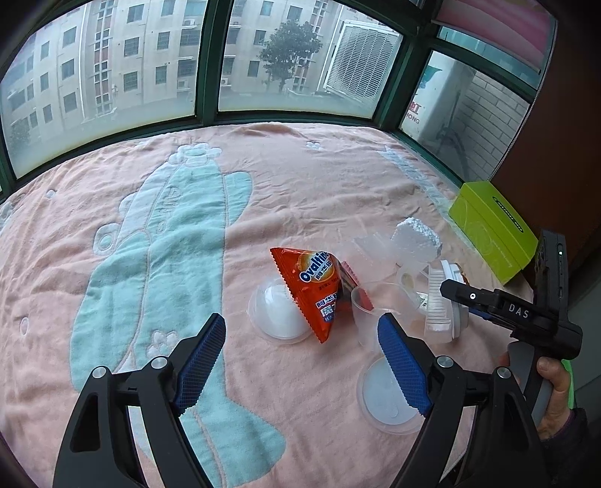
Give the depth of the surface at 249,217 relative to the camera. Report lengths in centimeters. It's roughly 29.4 centimeters from the lens.
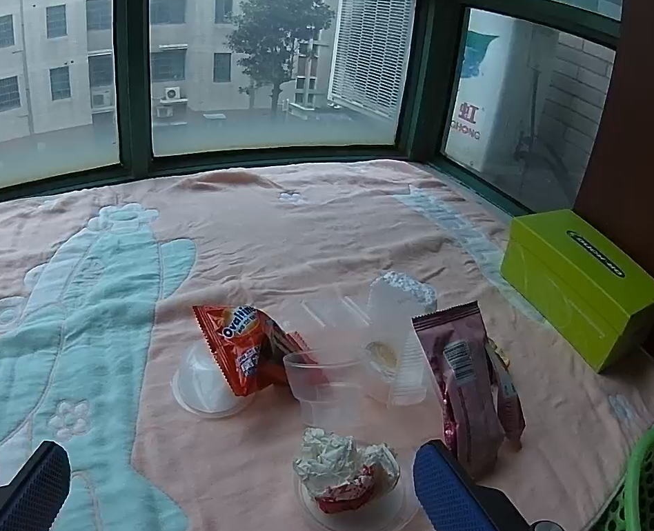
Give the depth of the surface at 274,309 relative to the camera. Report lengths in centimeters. It's roughly 42.7 centimeters from the lens.
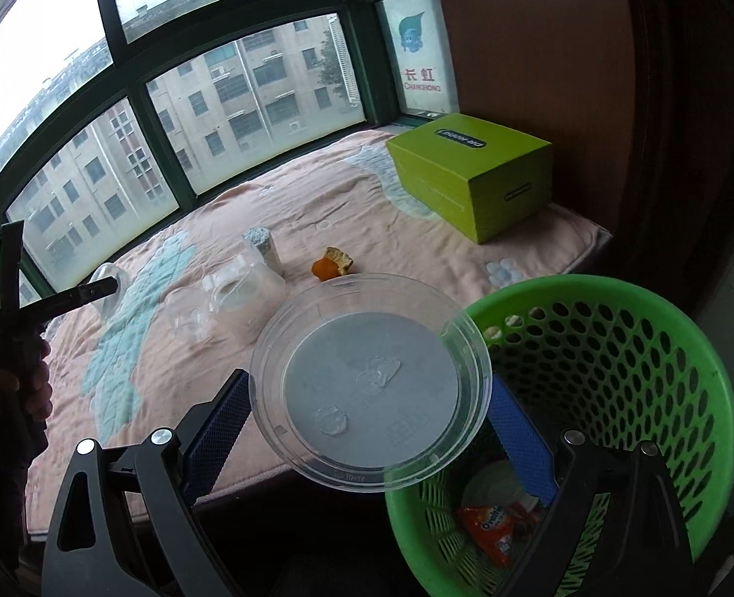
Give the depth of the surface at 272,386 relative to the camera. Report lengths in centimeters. It's roughly 12.1 centimeters from the lens.
